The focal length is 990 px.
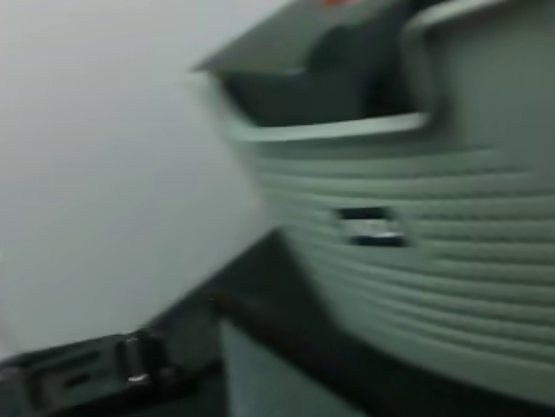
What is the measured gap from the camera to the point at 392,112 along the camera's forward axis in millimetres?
428

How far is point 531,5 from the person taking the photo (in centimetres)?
31.0

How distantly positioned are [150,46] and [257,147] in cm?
36.6

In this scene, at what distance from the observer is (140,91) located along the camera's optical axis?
86.0 cm

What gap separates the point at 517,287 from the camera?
39.7 cm

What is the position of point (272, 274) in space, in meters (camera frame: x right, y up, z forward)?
(-0.004, -0.053, 0.796)

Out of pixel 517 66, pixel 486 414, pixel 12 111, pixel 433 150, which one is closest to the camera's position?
pixel 517 66

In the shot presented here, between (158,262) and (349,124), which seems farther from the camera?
(158,262)

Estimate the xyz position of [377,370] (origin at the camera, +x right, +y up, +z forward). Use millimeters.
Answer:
(57, -91, 556)

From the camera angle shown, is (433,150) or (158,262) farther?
(158,262)

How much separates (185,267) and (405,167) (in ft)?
1.63

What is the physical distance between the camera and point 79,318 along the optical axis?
844 mm

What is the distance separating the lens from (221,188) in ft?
2.92

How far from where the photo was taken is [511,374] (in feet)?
1.45

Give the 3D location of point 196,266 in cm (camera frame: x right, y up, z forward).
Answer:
(-7.2, -5.1, 88.4)

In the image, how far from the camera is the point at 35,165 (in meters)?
0.83

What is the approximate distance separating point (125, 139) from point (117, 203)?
0.181ft

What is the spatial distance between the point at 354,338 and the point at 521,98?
29.6cm

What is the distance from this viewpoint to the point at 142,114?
86.1 centimetres

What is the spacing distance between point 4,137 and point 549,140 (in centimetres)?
57.9

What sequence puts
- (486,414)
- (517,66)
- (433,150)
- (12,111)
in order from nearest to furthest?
(517,66) < (433,150) < (486,414) < (12,111)

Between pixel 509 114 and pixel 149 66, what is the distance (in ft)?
1.84

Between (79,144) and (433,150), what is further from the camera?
(79,144)
